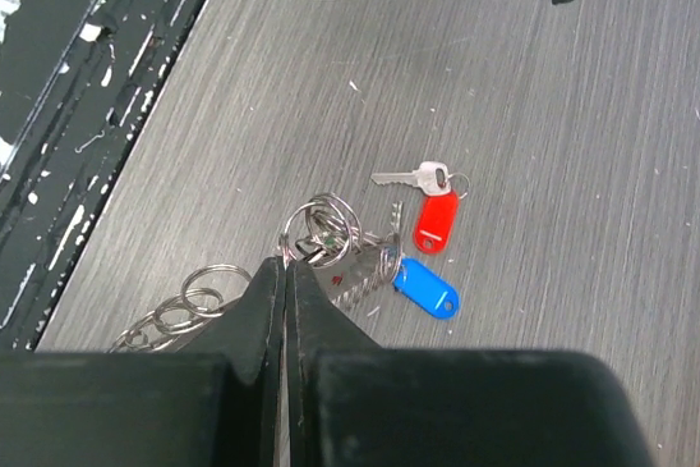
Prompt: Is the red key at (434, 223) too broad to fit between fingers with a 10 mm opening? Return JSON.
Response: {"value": true}

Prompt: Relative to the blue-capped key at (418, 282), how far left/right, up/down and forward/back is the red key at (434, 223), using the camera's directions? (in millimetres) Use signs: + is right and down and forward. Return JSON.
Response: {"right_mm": 14, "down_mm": -36, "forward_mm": 12}

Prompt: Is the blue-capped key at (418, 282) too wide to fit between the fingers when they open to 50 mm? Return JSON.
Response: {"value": false}

